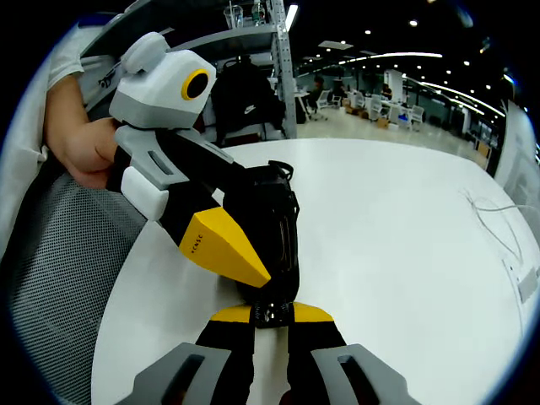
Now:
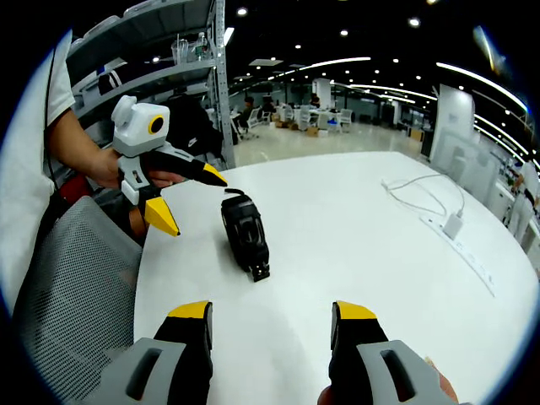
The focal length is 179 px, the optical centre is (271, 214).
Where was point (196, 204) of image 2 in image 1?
hidden
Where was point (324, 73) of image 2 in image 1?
[396, 65]
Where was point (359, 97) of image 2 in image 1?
[430, 97]
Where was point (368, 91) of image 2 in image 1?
[439, 92]
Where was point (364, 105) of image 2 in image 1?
[435, 106]
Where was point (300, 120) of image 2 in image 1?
[371, 109]
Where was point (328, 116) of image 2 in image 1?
[399, 110]
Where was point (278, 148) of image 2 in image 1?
[345, 134]
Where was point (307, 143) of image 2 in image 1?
[376, 133]
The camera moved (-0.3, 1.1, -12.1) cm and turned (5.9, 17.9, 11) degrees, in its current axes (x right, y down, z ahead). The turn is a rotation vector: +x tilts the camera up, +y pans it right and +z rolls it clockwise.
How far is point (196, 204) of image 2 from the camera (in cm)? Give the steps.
In image 1: hidden, so can't triangulate
Depth ≈ 38.1 cm
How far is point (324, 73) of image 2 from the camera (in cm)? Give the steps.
In image 1: (396, 65)
Lens distortion: too large to triangulate
Depth ≈ 393.5 cm
